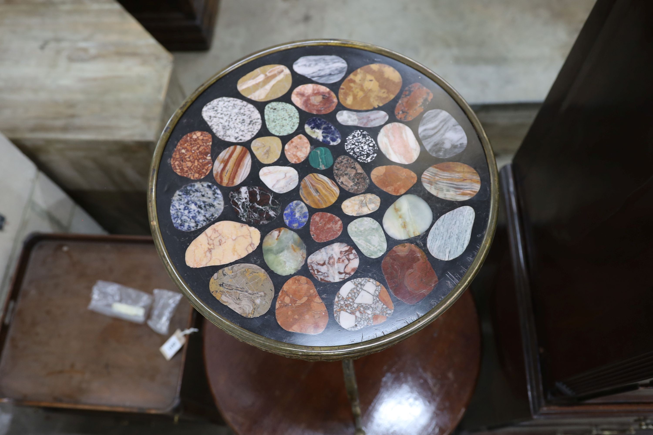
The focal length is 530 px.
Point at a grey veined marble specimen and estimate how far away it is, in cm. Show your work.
Pixel: (321, 68)
Edges: (292, 66), (346, 70)
Size in pixels = sqrt((346 - 292)^2 + (70 - 66)^2) = 54 px
Physical size: about 7.1 cm
Distance = focal length * physical size / size in pixels = 530 * 7.1 / 54 = 69.7 cm
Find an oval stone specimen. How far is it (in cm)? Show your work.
Pixel: (222, 244)
Edges: (185, 257), (259, 231)
Size in pixels = sqrt((259 - 185)^2 + (257 - 231)^2) = 78 px
Physical size: about 9.0 cm
Distance = focal length * physical size / size in pixels = 530 * 9.0 / 78 = 61.2 cm
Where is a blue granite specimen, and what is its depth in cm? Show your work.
Pixel: (196, 205)
Edges: (172, 220), (219, 190)
Size in pixels = sqrt((219 - 172)^2 + (220 - 190)^2) = 56 px
Physical size: about 6.6 cm
Distance = focal length * physical size / size in pixels = 530 * 6.6 / 56 = 62.5 cm
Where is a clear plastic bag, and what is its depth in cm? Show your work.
Pixel: (120, 301)
Edges: (91, 293), (149, 309)
Size in pixels = sqrt((149 - 91)^2 + (309 - 293)^2) = 60 px
Physical size: about 11.4 cm
Distance = focal length * physical size / size in pixels = 530 * 11.4 / 60 = 100.7 cm
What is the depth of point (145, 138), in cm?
109.5
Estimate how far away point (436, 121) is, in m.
0.671
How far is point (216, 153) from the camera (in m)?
0.657
